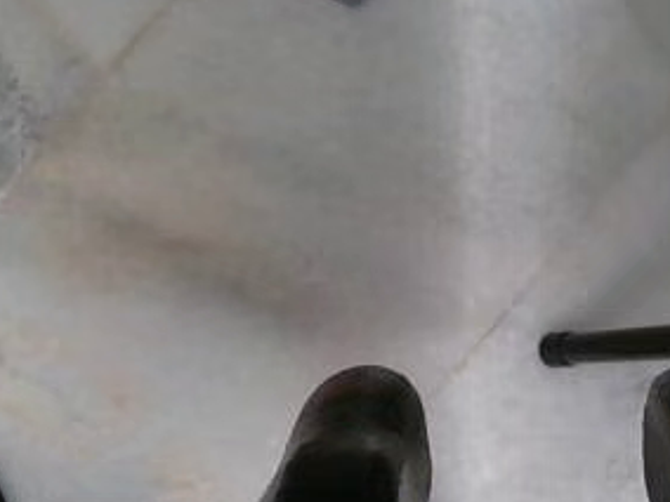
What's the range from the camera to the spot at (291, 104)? Around 689 mm.
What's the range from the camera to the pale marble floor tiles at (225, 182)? Around 685 mm.
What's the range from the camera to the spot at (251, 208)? Around 681 mm.
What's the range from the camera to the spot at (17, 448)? Around 672 mm.
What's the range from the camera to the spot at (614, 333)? Around 593 mm.
